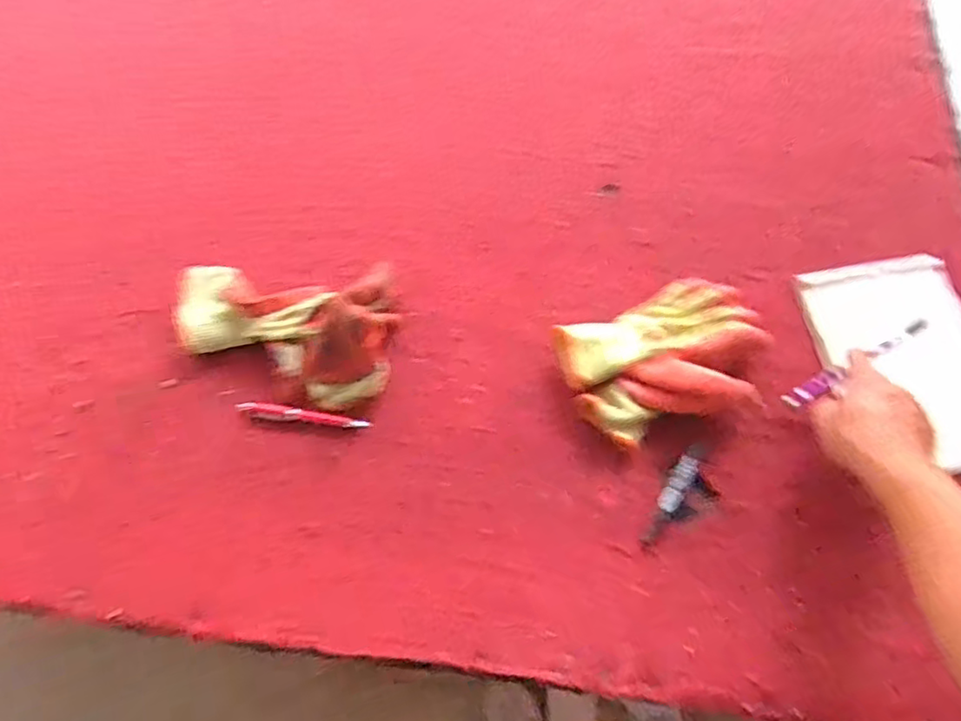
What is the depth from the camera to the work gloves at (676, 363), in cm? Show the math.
Edges: (573, 398), (762, 325)
True span across the view ≈ 23.5 cm
Span in pixels = √((762 − 573)² + (398 − 325)²) = 203 px
Focal length ≈ 630 px
Depth = focal length × true span / span in pixels = 630 × 23.5 / 203 = 72.9 cm
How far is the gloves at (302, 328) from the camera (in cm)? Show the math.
Edges: (173, 324), (402, 321)
True span across the view ≈ 27.1 cm
Span in pixels = √((402 − 173)² + (324 − 321)²) = 229 px
Depth = focal length × true span / span in pixels = 630 × 27.1 / 229 = 74.6 cm
